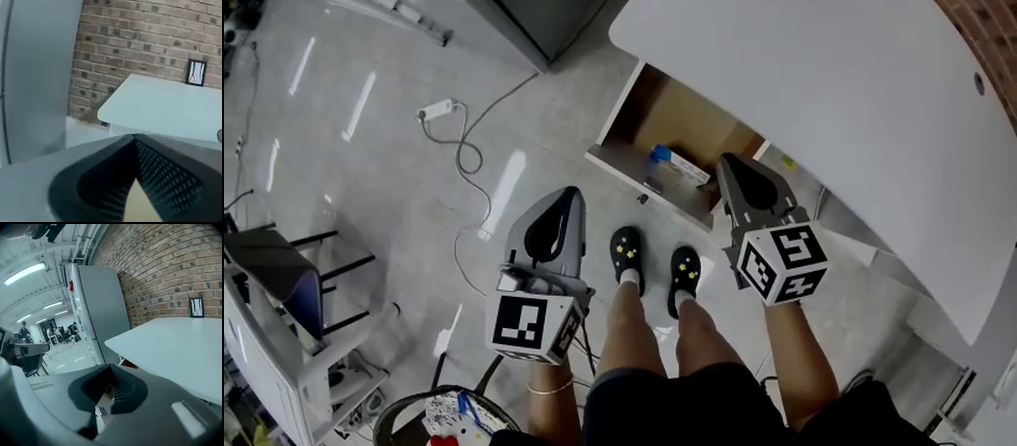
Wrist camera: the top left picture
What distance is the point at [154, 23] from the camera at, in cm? It's about 73.4 cm away.
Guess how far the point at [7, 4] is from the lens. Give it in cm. Close to 32.1 cm.
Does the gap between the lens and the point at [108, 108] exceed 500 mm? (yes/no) no
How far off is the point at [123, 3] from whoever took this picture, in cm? 72.5 cm or so.
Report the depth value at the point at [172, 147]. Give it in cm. Depth: 9.0 cm.
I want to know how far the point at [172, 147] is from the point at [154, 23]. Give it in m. Roughly 0.845 m.
